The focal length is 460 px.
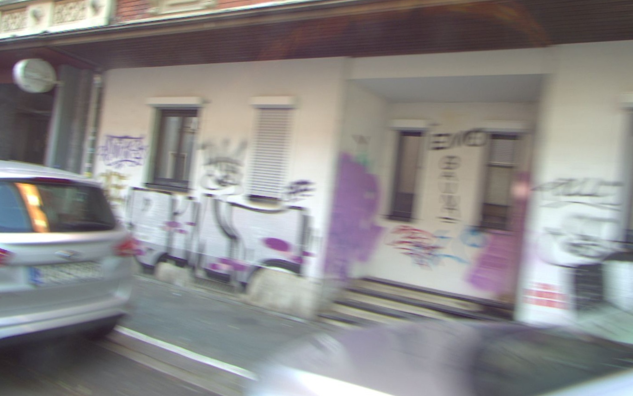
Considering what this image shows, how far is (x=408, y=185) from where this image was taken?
10.8m

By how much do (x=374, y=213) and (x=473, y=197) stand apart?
1.43 meters

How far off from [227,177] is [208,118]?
1.04 metres

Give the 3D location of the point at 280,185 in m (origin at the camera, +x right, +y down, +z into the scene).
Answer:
(-0.50, -0.17, 6.39)

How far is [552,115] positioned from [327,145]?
2.70 meters

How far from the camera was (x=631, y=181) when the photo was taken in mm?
4563

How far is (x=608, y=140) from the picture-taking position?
454 cm

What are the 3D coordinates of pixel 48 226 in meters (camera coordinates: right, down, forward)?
(-1.97, 0.21, 3.40)

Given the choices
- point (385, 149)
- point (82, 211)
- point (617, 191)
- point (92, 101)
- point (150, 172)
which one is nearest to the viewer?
point (82, 211)

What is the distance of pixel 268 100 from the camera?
21.3 feet

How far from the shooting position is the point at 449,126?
6.50m

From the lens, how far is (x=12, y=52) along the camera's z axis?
8.14 metres

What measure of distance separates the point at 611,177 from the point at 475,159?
78.1 inches

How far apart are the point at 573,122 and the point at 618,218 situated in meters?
1.03

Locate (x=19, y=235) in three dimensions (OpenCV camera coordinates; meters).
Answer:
(-2.06, 0.25, 3.20)

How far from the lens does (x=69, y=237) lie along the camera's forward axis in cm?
344

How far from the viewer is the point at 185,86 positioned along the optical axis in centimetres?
754

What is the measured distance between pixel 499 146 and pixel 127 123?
6217 mm

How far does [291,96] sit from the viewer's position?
6502 mm

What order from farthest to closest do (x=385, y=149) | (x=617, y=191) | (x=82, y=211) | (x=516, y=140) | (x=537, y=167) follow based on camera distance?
1. (x=385, y=149)
2. (x=516, y=140)
3. (x=537, y=167)
4. (x=617, y=191)
5. (x=82, y=211)

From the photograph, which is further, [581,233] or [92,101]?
[92,101]

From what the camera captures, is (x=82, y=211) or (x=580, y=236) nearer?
(x=82, y=211)

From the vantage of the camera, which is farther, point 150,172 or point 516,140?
point 150,172
